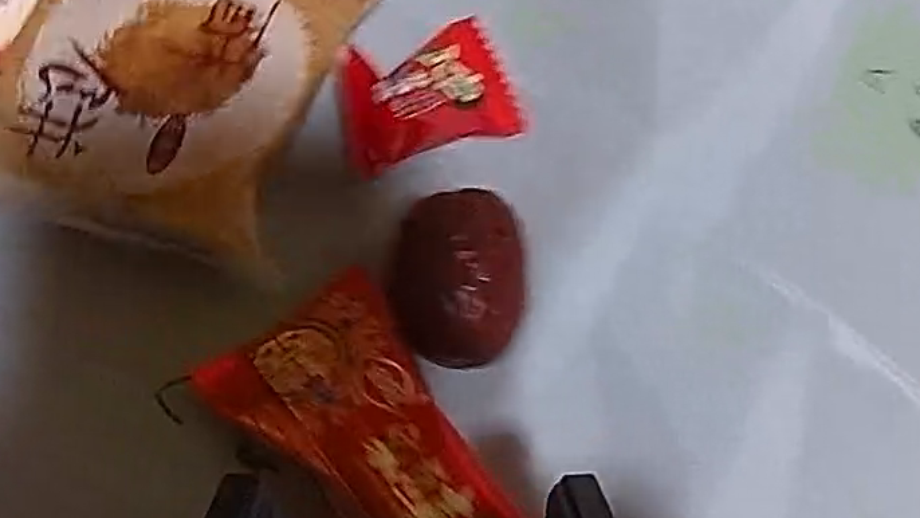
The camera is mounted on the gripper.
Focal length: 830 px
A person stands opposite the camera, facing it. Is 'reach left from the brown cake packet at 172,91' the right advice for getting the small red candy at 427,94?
yes

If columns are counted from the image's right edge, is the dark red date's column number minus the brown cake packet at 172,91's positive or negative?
negative

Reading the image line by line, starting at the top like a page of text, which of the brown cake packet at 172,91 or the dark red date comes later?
the dark red date

